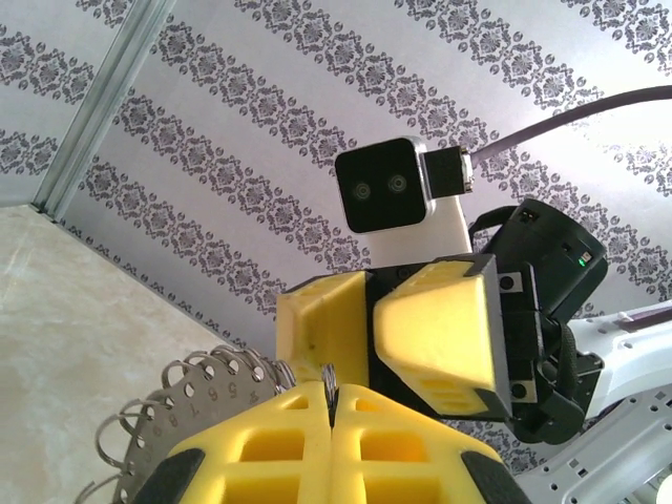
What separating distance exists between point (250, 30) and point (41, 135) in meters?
0.365

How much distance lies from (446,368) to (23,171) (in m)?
0.758

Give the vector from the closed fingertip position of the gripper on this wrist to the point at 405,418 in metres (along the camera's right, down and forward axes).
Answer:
(0.013, -0.005, -0.019)

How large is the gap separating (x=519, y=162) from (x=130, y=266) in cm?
68.6

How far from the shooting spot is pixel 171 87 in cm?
68.2

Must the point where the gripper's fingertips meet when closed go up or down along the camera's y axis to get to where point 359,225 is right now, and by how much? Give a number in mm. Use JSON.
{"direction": "up", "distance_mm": 50}

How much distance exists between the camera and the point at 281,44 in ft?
2.146

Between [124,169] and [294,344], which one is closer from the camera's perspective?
[294,344]

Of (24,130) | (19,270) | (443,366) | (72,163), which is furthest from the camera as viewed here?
(72,163)

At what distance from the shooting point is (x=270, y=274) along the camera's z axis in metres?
0.720

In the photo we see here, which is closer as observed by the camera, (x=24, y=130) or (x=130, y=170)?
(x=24, y=130)

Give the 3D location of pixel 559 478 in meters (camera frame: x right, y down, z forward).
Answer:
(0.224, 0.217, 0.398)

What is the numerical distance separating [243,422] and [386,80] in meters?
0.660

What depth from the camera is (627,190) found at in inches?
25.46

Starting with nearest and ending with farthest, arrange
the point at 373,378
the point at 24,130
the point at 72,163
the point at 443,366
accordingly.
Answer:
the point at 443,366
the point at 373,378
the point at 24,130
the point at 72,163

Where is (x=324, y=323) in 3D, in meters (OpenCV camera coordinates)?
(-0.001, 0.023, 0.140)

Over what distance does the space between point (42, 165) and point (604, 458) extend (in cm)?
85.6

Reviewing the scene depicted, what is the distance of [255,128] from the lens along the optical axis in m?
0.681

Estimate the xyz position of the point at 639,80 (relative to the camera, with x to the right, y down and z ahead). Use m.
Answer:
(0.471, -0.265, 0.618)

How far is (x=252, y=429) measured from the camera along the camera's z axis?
7.2 cm

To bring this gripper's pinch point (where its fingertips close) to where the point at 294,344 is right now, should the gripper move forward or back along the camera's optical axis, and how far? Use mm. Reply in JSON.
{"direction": "forward", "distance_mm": 32}

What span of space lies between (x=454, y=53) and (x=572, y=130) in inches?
8.73

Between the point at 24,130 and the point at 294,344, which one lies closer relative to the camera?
the point at 294,344

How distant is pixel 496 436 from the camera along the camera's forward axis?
726 millimetres

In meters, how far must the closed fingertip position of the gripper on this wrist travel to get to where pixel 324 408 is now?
0.017

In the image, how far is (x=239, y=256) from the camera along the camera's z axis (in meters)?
0.720

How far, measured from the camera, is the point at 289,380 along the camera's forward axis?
0.134 m
